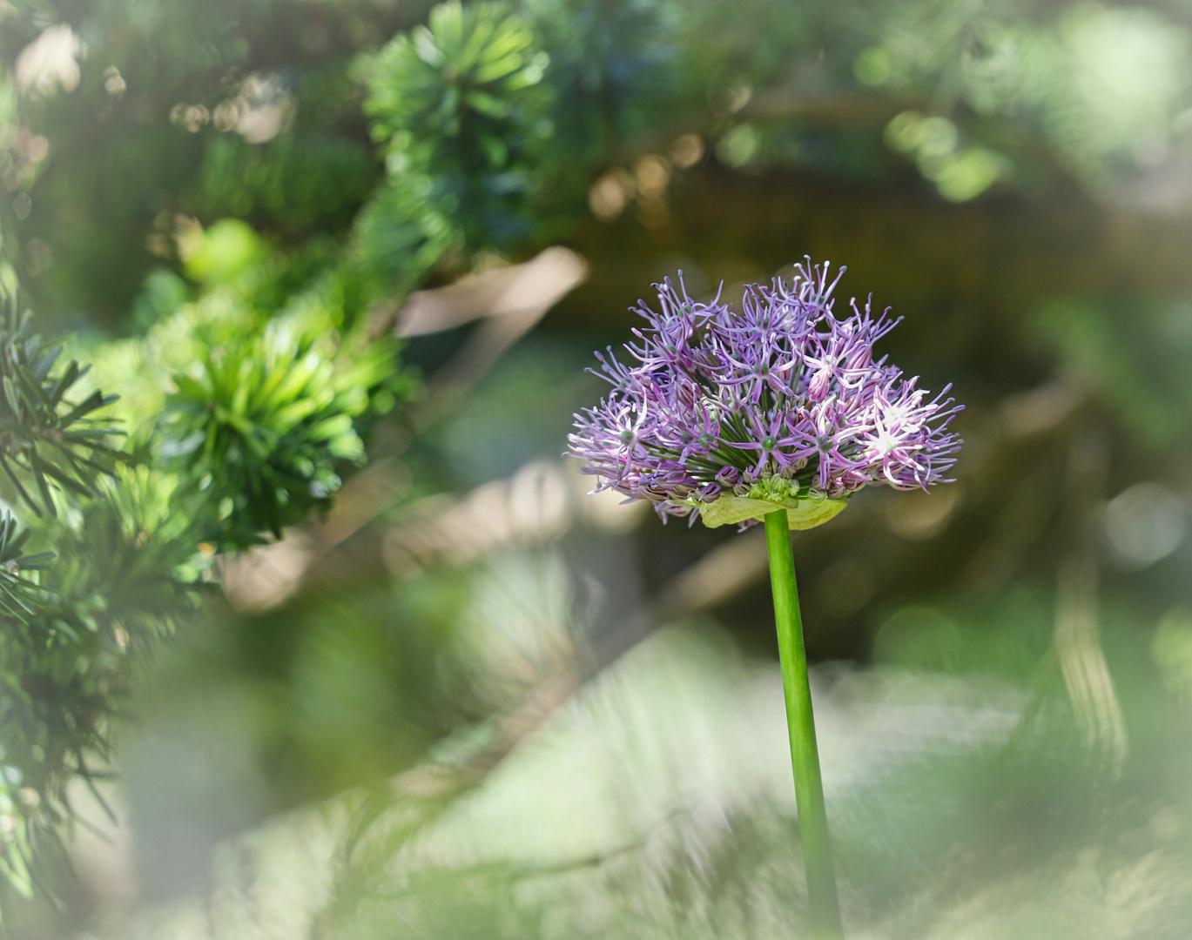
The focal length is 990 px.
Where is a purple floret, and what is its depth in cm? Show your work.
Position in the image: (762, 401)
Endpoints: (575, 416), (959, 406)
Apparent size = √((959 − 575)² + (416 − 406)²) = 384 px
Actual size ≈ 8.5 cm
Distance = focal length × actual size / apparent size = 990 × 8.5 / 384 = 21.9 cm
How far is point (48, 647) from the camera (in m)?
0.275
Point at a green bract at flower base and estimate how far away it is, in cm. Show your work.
Position in the image: (765, 506)
Endpoints: (700, 511), (844, 506)
Apparent size = √((844 − 700)² + (511 − 506)²) = 144 px
Actual size ≈ 3.1 cm
Distance = focal length × actual size / apparent size = 990 × 3.1 / 144 = 21.3 cm
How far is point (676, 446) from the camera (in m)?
0.218
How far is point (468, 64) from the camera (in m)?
0.308
